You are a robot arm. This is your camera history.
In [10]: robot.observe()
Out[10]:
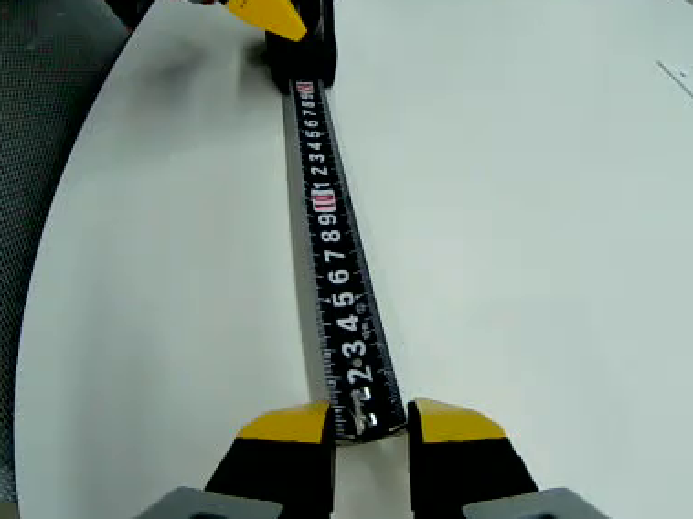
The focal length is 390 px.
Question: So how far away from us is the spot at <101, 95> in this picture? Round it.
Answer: 26 cm

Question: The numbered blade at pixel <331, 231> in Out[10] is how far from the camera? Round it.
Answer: 17 cm

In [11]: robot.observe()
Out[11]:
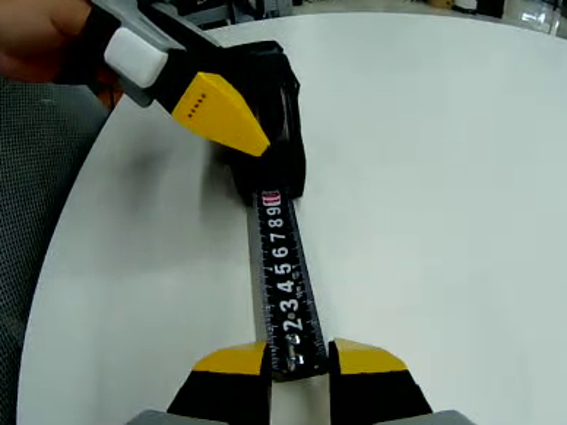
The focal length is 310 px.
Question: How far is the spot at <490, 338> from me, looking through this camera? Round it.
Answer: 13 cm

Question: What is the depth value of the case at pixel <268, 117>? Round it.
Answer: 16 cm

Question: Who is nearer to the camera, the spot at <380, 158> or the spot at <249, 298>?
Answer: the spot at <249, 298>

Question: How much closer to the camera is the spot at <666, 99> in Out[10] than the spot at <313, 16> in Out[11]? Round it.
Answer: 24 cm

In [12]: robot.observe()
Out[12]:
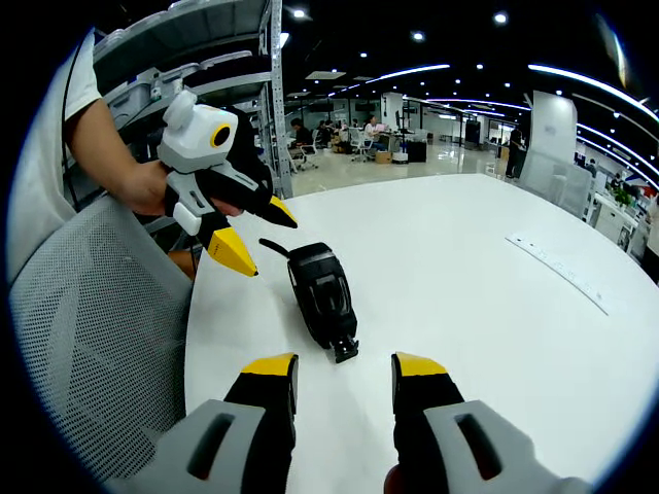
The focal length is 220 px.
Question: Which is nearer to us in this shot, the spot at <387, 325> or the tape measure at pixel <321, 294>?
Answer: the tape measure at pixel <321, 294>

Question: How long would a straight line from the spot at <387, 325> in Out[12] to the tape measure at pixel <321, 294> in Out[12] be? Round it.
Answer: 9 cm

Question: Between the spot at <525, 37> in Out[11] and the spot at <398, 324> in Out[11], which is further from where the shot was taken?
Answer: the spot at <525, 37> in Out[11]

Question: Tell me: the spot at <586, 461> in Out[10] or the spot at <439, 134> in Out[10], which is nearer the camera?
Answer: the spot at <586, 461> in Out[10]

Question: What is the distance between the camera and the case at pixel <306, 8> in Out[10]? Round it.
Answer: 20 cm

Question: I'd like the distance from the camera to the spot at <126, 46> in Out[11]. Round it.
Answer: 12 cm

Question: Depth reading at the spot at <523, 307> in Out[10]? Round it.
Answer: 16 cm

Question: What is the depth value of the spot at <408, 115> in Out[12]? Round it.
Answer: 506 cm

